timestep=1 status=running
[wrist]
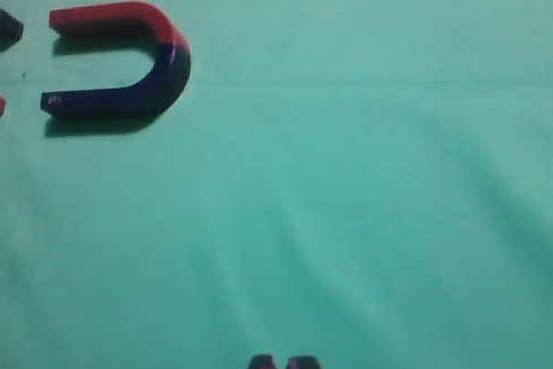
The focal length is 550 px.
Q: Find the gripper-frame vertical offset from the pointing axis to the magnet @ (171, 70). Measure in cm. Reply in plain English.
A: A correction of 2.8 centimeters up.
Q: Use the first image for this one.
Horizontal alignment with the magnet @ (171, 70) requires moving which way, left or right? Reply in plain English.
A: Going by the photo, left.
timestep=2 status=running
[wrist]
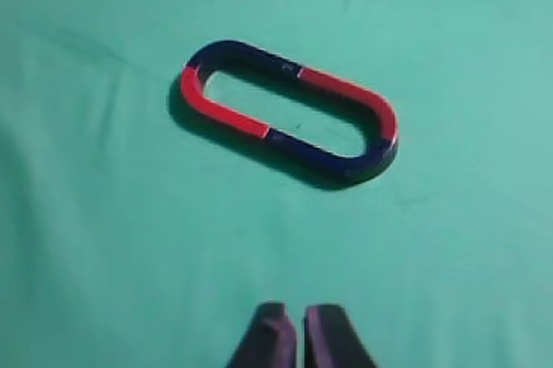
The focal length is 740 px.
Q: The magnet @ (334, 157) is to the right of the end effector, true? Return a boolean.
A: True
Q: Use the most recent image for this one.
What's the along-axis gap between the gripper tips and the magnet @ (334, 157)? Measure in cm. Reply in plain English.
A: About 32.9 centimeters along the axis.
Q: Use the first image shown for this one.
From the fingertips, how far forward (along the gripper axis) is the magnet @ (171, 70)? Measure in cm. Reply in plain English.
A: I'd say 21.7 centimeters.
